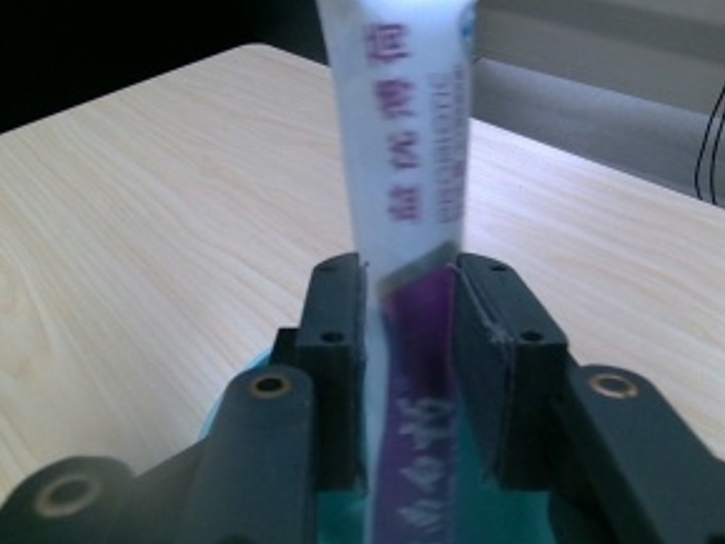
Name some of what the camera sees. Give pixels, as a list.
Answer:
- white-and-purple tube [407, 201]

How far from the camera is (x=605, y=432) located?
0.061 metres

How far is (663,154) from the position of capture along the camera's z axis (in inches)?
58.33

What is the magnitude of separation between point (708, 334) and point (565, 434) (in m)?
0.242

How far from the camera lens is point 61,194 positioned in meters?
0.399

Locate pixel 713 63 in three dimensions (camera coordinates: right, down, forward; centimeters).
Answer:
(78.0, -46.3, 119.9)

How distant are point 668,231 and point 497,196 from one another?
0.341 feet

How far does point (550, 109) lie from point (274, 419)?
6.239 feet

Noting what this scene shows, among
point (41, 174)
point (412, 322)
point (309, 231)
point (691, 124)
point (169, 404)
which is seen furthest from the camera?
point (691, 124)

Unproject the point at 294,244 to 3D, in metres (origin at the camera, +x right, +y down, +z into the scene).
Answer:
(-0.042, -0.017, 0.338)

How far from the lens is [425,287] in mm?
92

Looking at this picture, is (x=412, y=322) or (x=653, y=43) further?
(x=653, y=43)

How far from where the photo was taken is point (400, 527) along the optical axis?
0.336 ft

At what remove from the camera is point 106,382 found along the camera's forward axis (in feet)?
0.872

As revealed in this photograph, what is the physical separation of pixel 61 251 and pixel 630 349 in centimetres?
33.6

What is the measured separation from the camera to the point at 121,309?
0.303 meters

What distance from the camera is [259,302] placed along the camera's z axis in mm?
301

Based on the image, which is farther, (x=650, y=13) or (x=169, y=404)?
(x=650, y=13)
